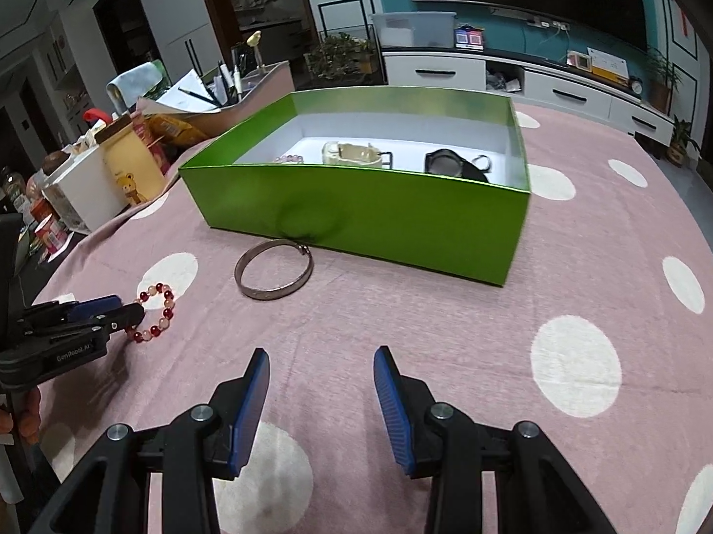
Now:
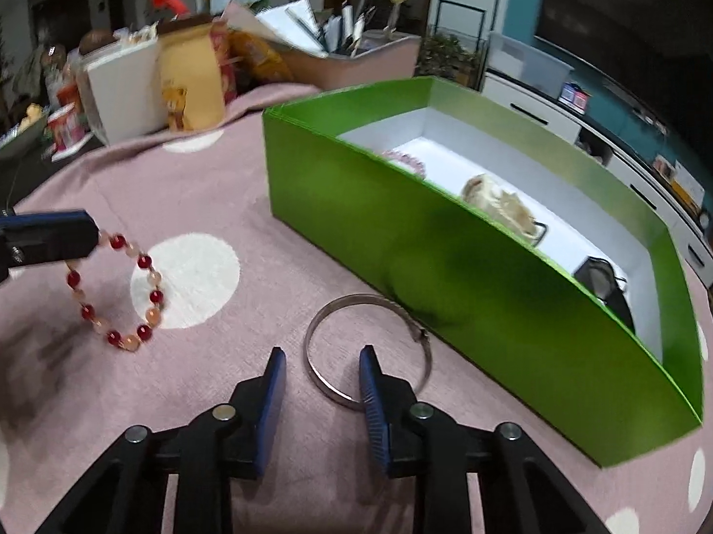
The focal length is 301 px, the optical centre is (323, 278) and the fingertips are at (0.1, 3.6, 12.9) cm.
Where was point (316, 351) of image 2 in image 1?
[244, 281]
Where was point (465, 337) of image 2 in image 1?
[337, 240]
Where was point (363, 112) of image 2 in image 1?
[250, 139]
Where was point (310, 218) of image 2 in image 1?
[231, 219]
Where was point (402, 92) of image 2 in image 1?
[274, 113]
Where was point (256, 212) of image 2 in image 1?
[200, 230]
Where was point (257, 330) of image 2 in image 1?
[212, 285]
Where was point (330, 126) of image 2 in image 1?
[228, 158]
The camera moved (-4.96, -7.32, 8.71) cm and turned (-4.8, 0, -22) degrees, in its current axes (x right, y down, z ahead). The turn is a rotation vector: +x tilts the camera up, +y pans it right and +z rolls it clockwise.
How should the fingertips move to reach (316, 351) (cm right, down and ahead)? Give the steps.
In image 1: (244, 281)
Lens distortion: small
Without the rotation = (244, 281) rotated by (4.8, 0, 22) degrees = (253, 226)
Disparity in y = 226 - 351 = -125 px
Pixels from centre = 226 - 278 = -52 px
Depth = (focal length · move down - pixels from centre · move ahead) / disparity = (301 · (-7.32) - (-52) · 8.71) / (-125) = (-2203.32 - (-452.92)) / (-125) = -1750.4 / (-125) = 14.0 cm
Right of the camera = (x - centre x) · depth / focal length = (316 - 323) · 14.0 / 301 = -0.3 cm
Down from the camera = (y - centre y) · depth / focal length = (351 - 278) · 14.0 / 301 = 3.4 cm
From the fingertips = (right, down, depth) - fingertips = (-0.3, 3.4, 14.0) - (0.1, 3.6, 12.9) = (-0.4, -0.2, 1.1) cm
Between the fingers? maybe
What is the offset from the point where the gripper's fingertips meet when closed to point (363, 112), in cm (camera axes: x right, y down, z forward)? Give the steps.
In image 1: (250, 139)
Lens distortion: too large to triangulate
Depth ≈ 19.6 cm
Right of the camera ≈ 2.9 cm
Down from the camera ≈ -12.3 cm
From the fingertips = (right, down, depth) - fingertips = (2.9, -12.3, 19.6) - (0.1, 3.6, 12.9) = (2.8, -15.9, 6.7) cm
Between the fingers? no
